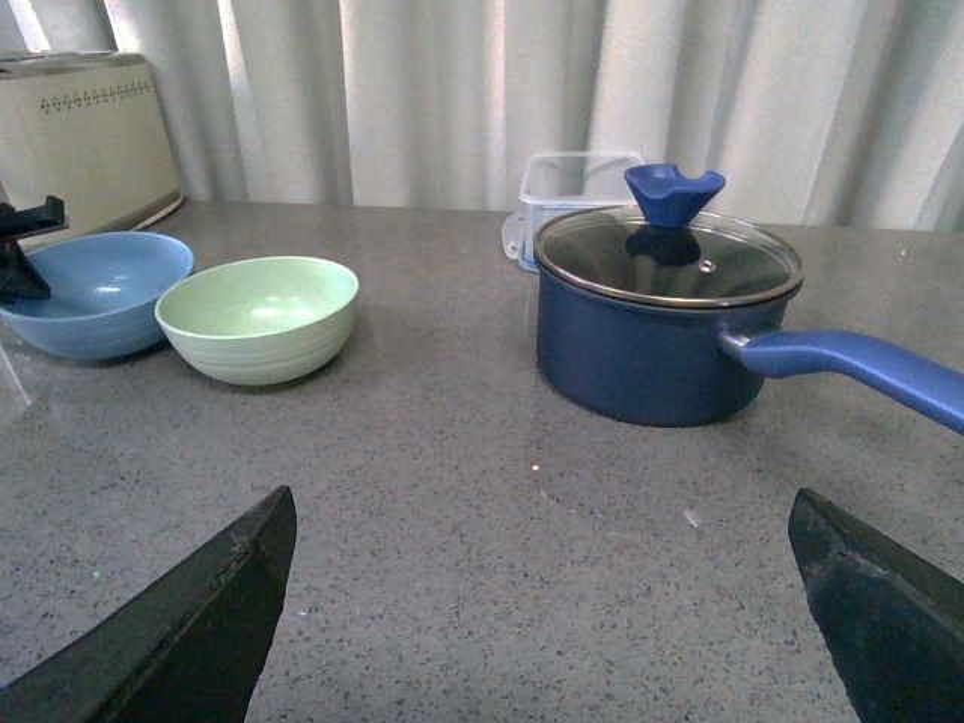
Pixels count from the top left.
L/R offset to the green bowl at x=265, y=320 from the tips in millimetres? -> left: 181
Give the depth of the green bowl at x=265, y=320 relative to the camera. In millimetres, please. Digits only. -> 473
